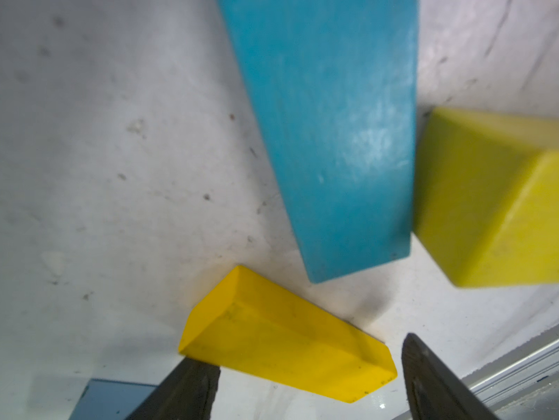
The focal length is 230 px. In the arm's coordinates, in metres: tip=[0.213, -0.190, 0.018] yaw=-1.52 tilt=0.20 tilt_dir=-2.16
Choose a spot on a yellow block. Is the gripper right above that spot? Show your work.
Yellow block: pixel (277, 337)
Going straight down, the gripper lands at: (304, 344)
Offset right in the image: about -0.010 m
Offset up in the image: about 0.024 m
Image right, in the arm's axes = (cos(yaw), sin(yaw)) = (cos(-1.52), sin(-1.52)) = (0.051, -0.999)
Image up, in the arm's axes = (-sin(yaw), cos(yaw)) = (0.999, 0.051)
Move = offset right * image right + offset up * image up = -0.010 * (0.051, -0.999) + 0.024 * (0.999, 0.051) = (0.023, 0.011) m
New position = tip + move = (0.213, -0.190) + (0.023, 0.011) = (0.236, -0.179) m
Distance to move = sqrt(0.023^2 + 0.011^2) = 0.025 m
Lined up (within 0.02 m)? 0.025 >= 0.02, so no
